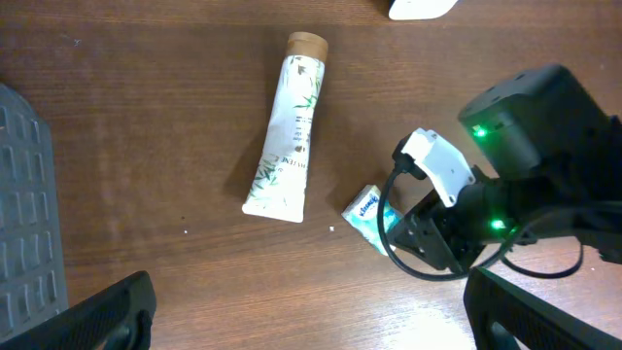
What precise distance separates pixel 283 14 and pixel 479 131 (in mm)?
289

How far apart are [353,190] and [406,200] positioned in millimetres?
76

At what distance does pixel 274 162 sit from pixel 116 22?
0.241 m

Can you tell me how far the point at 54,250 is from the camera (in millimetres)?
313

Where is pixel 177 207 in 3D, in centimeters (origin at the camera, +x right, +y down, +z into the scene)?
(-15.4, 3.6, 35.9)

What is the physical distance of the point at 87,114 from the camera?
1.127ft

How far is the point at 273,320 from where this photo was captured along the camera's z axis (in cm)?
37.6

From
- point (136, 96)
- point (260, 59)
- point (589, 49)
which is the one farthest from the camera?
point (589, 49)

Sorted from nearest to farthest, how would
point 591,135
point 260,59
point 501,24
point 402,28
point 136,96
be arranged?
point 591,135, point 136,96, point 260,59, point 402,28, point 501,24

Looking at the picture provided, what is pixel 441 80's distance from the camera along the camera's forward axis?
44.0cm

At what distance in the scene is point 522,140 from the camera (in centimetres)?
20.8

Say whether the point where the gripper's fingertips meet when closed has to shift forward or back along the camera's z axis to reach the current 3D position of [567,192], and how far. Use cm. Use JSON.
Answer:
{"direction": "forward", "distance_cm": 10.9}

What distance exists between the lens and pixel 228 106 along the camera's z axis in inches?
14.83

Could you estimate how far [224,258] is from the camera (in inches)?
14.45

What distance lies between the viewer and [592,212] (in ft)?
0.634

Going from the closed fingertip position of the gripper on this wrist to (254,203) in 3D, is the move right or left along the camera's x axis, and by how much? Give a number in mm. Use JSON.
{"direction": "left", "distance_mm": 63}

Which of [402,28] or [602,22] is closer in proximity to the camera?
[402,28]

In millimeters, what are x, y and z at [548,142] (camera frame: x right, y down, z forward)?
(151, -21, 199)

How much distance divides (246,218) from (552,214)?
29.3 centimetres

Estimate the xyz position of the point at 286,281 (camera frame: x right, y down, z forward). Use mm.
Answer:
(-31, 128, 381)

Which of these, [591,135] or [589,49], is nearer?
[591,135]

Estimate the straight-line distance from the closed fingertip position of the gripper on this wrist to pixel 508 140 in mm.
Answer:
189

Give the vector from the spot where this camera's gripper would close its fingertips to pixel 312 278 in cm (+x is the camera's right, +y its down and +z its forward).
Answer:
(0.1, 9.3, 29.3)

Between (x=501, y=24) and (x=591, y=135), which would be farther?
(x=501, y=24)

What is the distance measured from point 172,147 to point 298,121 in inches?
5.85

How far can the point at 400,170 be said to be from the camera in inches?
12.46

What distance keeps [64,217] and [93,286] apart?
0.080 meters
